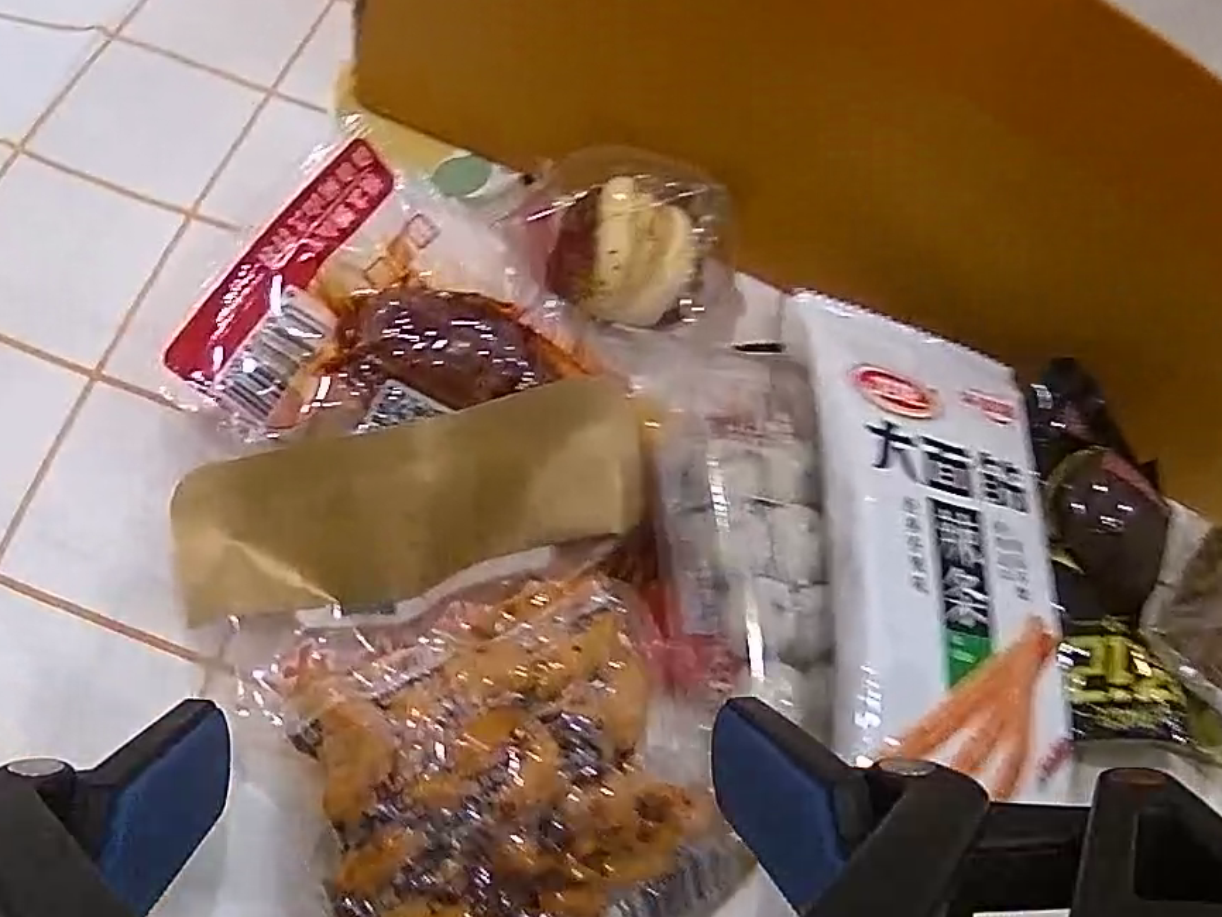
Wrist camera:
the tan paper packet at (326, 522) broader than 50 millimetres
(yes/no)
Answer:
no
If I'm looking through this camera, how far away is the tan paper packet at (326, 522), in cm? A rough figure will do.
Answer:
18 centimetres
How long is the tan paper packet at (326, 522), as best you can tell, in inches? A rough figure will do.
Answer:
3 inches
